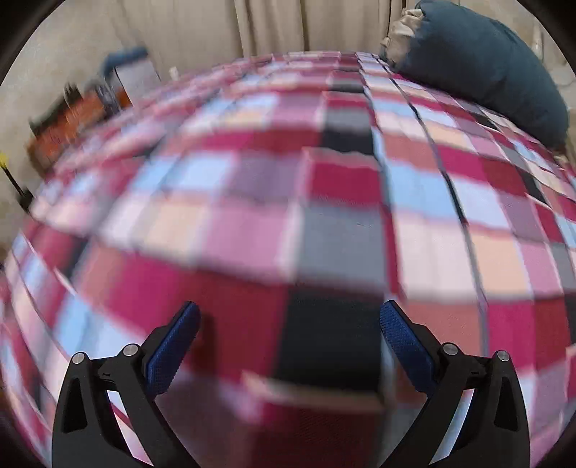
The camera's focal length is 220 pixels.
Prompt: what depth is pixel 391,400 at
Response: About 7.3 cm.

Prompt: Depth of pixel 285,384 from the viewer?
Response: About 8.4 cm.

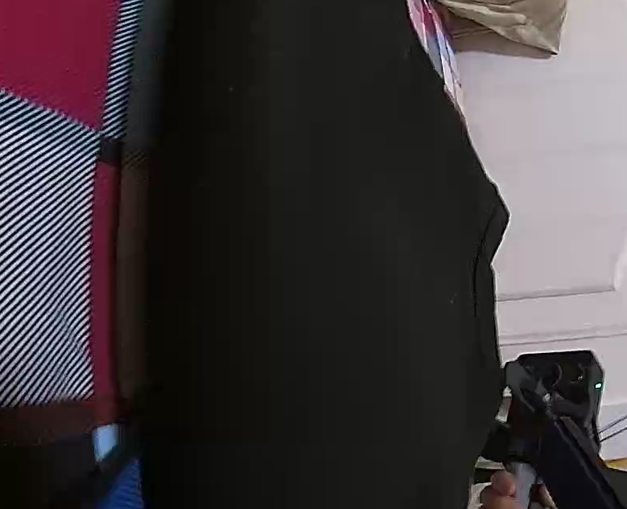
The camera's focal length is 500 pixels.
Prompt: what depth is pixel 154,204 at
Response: About 10.6 cm.

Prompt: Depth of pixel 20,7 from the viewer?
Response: About 7.6 cm.

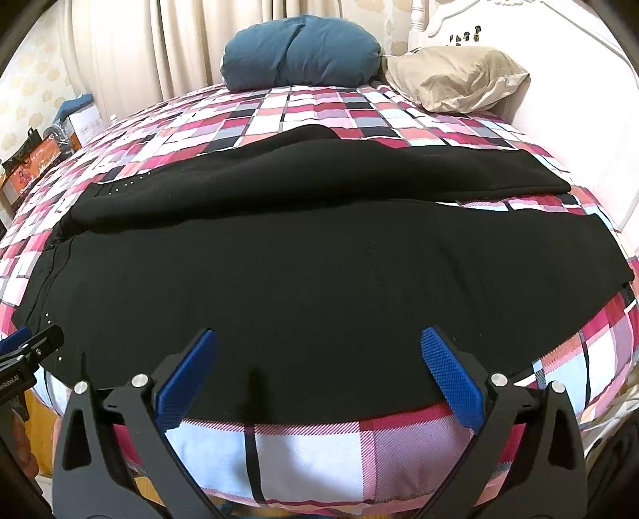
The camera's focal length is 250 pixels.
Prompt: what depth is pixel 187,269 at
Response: About 18.2 cm.

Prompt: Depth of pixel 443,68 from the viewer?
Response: About 41.9 cm.

